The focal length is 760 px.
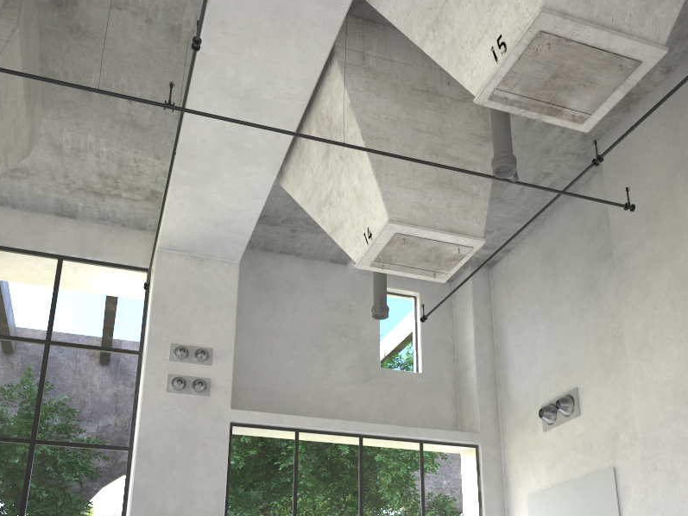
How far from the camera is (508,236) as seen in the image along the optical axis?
46.3 feet

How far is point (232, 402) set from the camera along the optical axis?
43.0ft

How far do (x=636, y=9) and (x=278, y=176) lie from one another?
6.32m

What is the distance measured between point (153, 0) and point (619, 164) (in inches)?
258

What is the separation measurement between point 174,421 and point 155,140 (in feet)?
14.1

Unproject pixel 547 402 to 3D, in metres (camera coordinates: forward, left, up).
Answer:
(12.32, -3.40, -2.39)

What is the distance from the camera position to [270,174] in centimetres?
1121

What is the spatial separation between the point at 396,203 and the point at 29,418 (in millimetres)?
21938

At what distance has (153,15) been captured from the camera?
970 cm

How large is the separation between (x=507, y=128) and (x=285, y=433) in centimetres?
2201

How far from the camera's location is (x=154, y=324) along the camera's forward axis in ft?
41.0

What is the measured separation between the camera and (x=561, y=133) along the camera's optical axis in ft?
37.7

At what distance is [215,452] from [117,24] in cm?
622

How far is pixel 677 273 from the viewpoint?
9389 mm

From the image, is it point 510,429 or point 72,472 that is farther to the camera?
point 72,472

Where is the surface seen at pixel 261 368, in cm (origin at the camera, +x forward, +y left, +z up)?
(1358, 148, -199)

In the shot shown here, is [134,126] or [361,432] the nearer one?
[134,126]

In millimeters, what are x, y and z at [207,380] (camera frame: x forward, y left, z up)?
(12338, 2230, -1993)

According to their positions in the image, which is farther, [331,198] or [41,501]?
[41,501]

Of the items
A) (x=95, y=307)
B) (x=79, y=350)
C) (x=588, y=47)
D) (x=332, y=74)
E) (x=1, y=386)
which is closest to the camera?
(x=588, y=47)

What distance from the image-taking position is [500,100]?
685 centimetres

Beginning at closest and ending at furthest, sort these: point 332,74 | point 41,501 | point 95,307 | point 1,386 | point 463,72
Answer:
point 463,72
point 332,74
point 41,501
point 1,386
point 95,307

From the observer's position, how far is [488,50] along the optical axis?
263 inches
